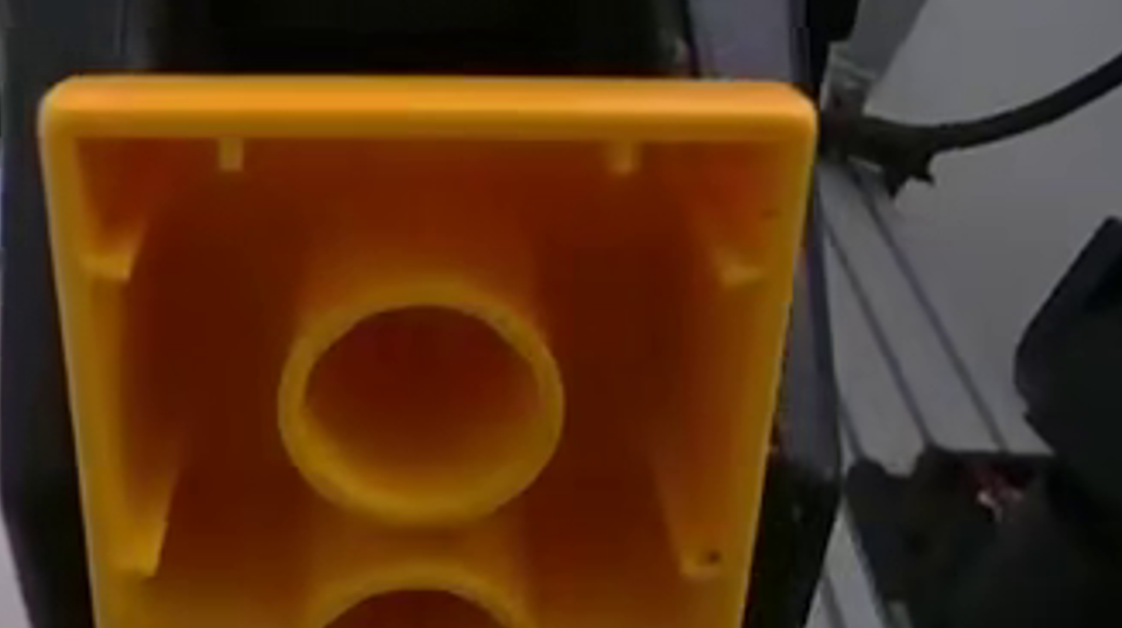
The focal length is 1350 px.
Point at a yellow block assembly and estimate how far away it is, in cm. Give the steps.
Pixel: (427, 344)
Endpoints: (90, 545), (749, 545)
Span in the image = 749 - 90 = 659 px
True span ≈ 3.3 cm
Distance = focal length · true span / span in the image = 1350 · 3.3 / 659 = 6.8 cm
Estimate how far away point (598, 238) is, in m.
0.064
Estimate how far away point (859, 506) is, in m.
0.498
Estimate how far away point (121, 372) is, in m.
0.064
